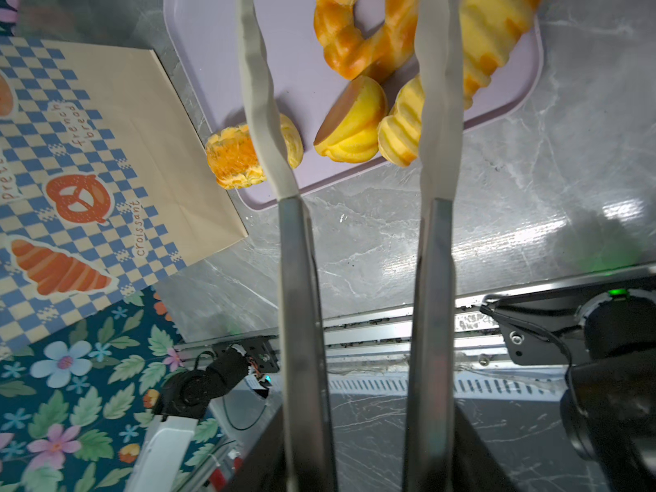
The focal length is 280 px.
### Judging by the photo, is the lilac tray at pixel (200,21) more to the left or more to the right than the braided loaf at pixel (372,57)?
left

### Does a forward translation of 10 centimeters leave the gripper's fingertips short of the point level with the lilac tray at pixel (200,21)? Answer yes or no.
yes

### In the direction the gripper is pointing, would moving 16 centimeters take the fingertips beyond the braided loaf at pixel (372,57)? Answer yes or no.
no

